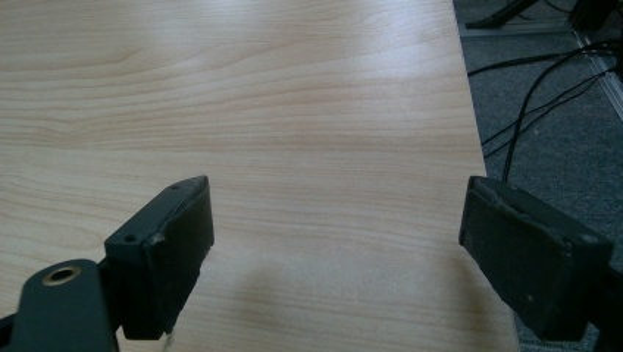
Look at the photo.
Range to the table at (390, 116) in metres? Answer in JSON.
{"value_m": 0.151}
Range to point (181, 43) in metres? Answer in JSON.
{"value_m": 0.215}
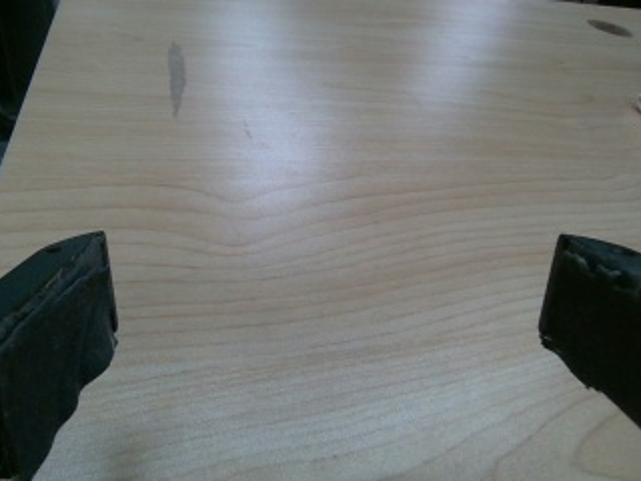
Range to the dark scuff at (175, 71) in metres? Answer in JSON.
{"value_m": 0.235}
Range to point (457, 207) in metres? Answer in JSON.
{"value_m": 0.201}
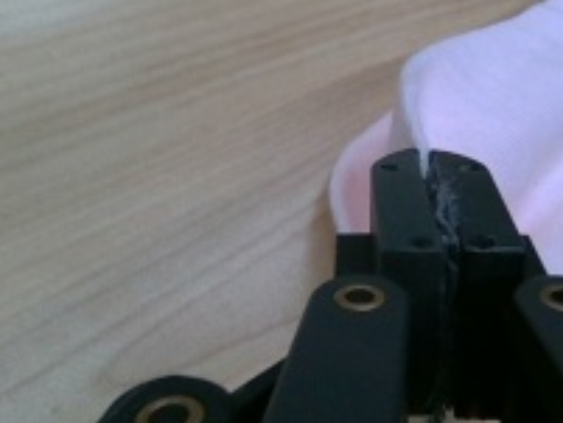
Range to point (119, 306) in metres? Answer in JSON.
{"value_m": 0.119}
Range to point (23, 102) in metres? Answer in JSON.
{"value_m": 0.137}
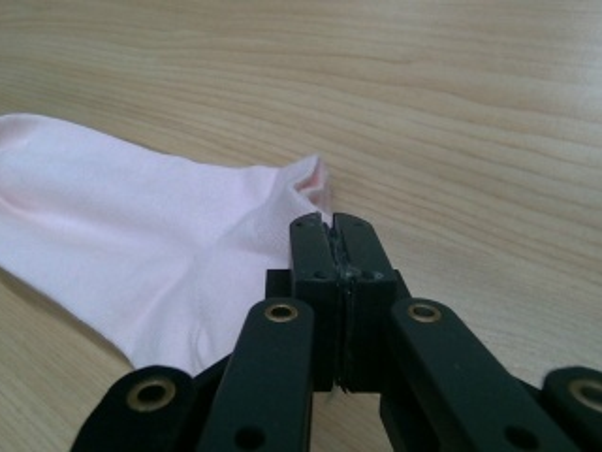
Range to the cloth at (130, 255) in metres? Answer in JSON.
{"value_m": 0.162}
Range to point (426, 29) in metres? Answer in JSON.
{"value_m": 0.203}
